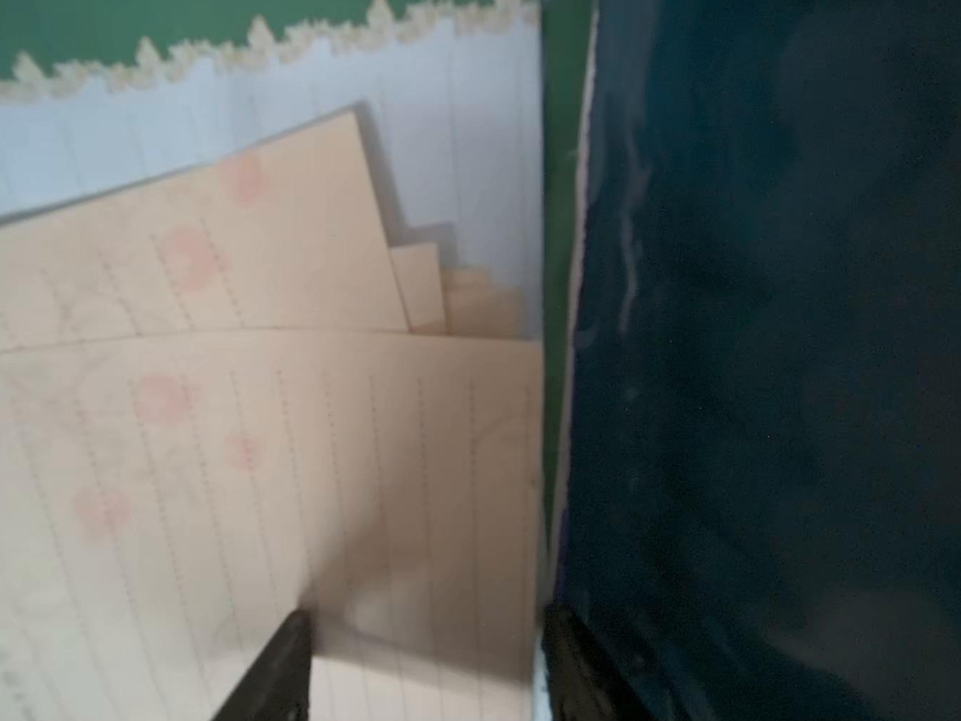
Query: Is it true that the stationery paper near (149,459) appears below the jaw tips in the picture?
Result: no
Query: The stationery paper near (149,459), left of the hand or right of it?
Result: left
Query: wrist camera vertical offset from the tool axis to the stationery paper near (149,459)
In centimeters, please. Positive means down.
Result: -3.4
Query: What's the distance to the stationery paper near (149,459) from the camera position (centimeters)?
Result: 8.8
